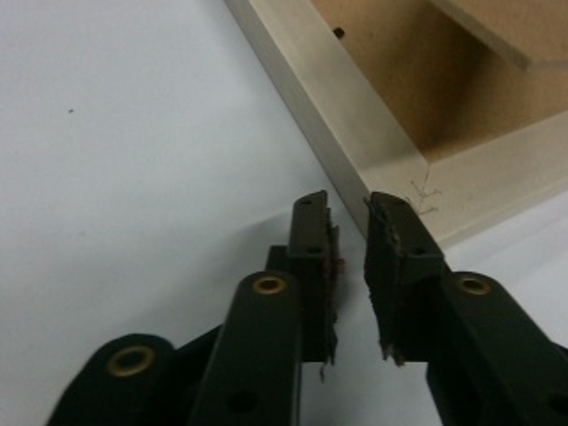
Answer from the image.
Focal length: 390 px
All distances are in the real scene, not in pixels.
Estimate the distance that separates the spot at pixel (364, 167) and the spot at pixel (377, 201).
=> 1.6 cm.
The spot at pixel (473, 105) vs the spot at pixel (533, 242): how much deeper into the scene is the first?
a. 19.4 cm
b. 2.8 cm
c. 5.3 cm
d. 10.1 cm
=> b
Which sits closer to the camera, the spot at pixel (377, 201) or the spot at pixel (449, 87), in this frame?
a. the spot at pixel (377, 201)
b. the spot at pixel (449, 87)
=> a
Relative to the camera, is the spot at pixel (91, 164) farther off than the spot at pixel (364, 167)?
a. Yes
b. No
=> a
